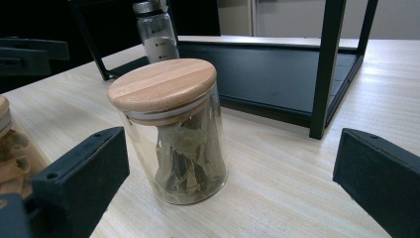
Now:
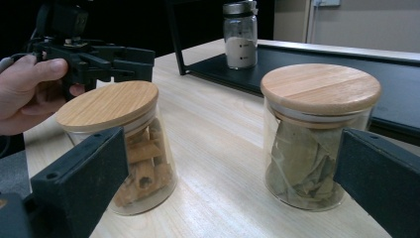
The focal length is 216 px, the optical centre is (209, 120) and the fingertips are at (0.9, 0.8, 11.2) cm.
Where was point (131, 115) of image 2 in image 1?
out of view
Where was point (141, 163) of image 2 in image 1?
[2, 184]
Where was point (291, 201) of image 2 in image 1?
[168, 199]
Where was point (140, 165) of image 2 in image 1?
[1, 186]
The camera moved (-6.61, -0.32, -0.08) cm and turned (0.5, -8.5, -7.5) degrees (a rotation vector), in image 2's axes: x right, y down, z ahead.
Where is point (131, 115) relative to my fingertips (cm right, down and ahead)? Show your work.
Match in image 1: out of view, so can't triangulate
Estimated depth ≈ 11.9 cm
Right of the camera = (x − centre x) × depth ÷ focal length = (131 − 209) × 11.9 ÷ 216 = -4.3 cm
Down from the camera = (y − centre y) × depth ÷ focal length = (115 − 120) × 11.9 ÷ 216 = -0.3 cm
From the fingertips = (right, down, depth) − fingertips = (-4.3, -0.3, 11.9) − (0.9, 0.8, 11.2) = (-5.2, -1.1, 0.7) cm
Between the fingers? no
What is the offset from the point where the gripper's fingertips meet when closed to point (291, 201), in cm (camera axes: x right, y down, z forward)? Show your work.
Match in image 1: (168, 199)
Lens distortion: small
With the camera's turn undone = (168, 199) rotated by (-0.5, 8.5, 7.5) degrees = (191, 196)
Disparity in x = 191 − 291 = -100 px
Pixels from centre = 191 − 209 = -18 px
Depth = (focal length × move right − pixels from centre × move ahead) ÷ disparity = (216 × (-6.61) − (-18) × (-0.08)) ÷ (-100) = (-1427.76 − 1.44) ÷ (-100) = -1429.2 ÷ (-100) = 14.3 cm
Right of the camera = (x − centre x) × depth ÷ focal length = (291 − 209) × 14.3 ÷ 216 = 5.4 cm
Down from the camera = (y − centre y) × depth ÷ focal length = (201 − 120) × 14.3 ÷ 216 = 5.4 cm
From the fingertips = (right, down, depth) − fingertips = (5.4, 5.4, 14.3) − (0.9, 0.8, 11.2) = (4.5, 4.6, 3.1) cm
Between the fingers? no
